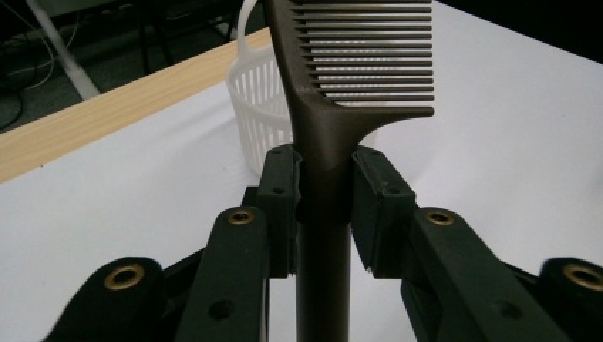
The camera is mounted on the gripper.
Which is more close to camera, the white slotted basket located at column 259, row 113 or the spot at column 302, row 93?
The spot at column 302, row 93

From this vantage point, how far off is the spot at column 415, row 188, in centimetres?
Roughly 27.0 centimetres

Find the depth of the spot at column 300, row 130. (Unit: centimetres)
Roughly 10.1 centimetres

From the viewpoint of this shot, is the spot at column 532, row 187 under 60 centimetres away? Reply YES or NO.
YES

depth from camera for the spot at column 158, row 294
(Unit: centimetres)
Roughly 6.1 centimetres

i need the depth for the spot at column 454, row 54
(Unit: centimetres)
Roughly 41.9 centimetres

